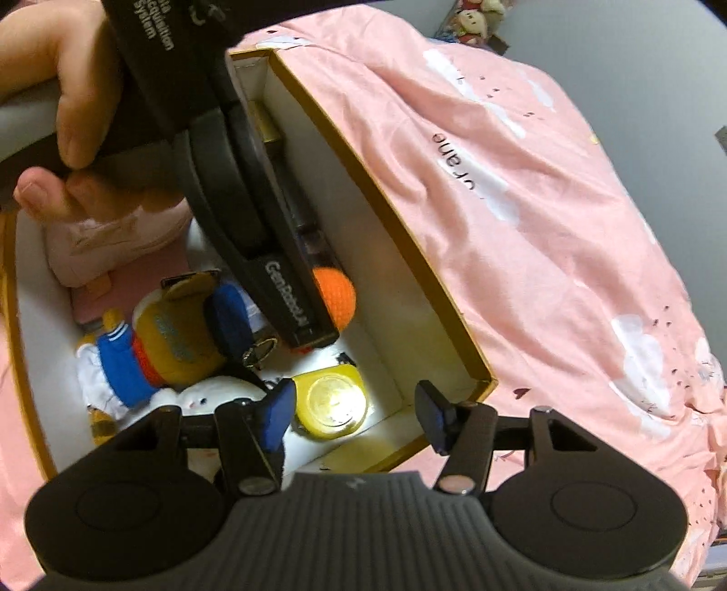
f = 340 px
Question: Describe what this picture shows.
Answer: A hand holds a black gripper device over an open white box with golden-brown edges, which contains soft toys and other small items and sits on pink patterned fabric.

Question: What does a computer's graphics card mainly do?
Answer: Renders images for the display

Question: Next: pixel x=418, y=46 or the point at x=334, y=403, which is closer to the camera?
Answer: The point at x=334, y=403, it seems.

Question: Estimate how far from the lens pixel x=389, y=311 is.
Answer: Close to 8.6 in.

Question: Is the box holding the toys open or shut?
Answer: Open

